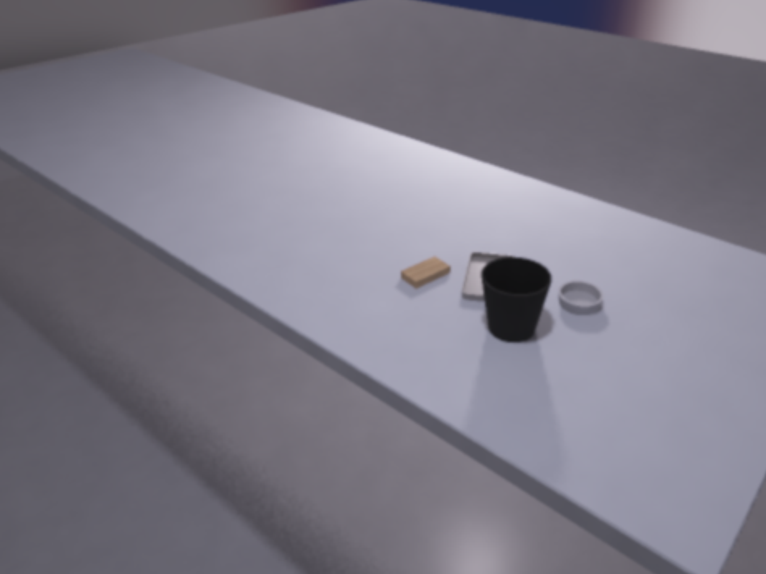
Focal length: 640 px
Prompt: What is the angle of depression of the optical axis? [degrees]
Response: 35

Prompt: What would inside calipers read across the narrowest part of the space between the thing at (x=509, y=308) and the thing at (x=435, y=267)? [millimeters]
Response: 108

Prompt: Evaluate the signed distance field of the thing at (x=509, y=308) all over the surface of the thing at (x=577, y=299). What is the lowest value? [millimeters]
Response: 46

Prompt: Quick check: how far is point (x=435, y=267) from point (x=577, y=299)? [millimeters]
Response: 196

